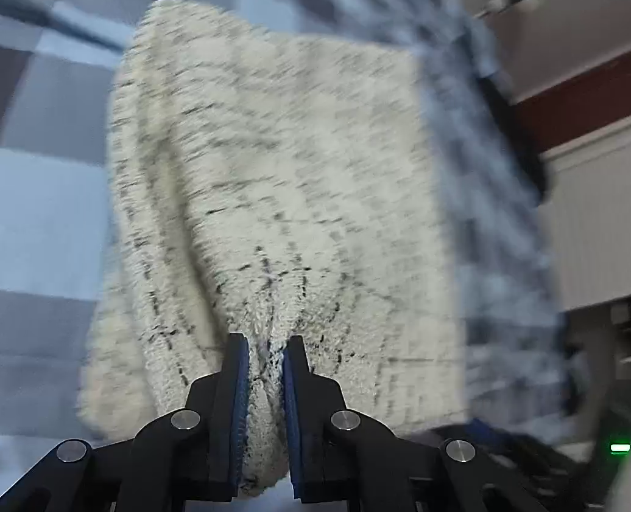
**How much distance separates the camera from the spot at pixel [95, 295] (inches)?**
6.9 in

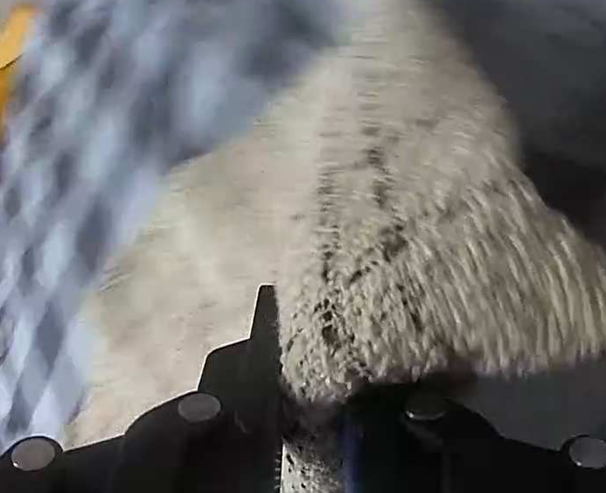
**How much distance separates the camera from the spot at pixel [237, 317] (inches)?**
7.6 in

